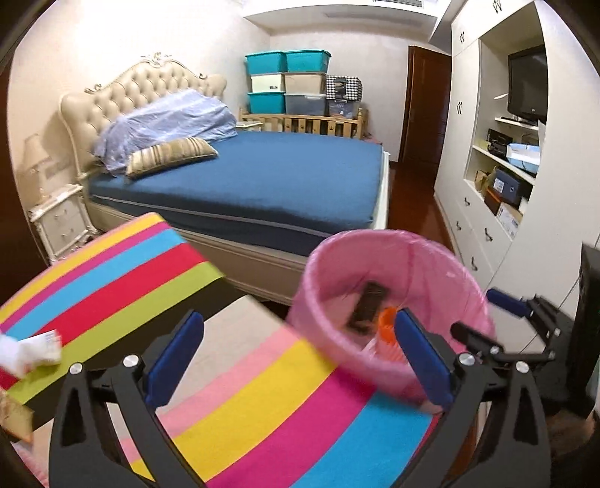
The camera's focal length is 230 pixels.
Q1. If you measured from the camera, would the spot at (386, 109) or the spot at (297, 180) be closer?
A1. spot at (297, 180)

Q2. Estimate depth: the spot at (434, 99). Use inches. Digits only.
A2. 96.4

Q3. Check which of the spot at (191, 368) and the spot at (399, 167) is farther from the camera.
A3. spot at (399, 167)

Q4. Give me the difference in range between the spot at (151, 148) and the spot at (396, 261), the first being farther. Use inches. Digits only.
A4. 27.0

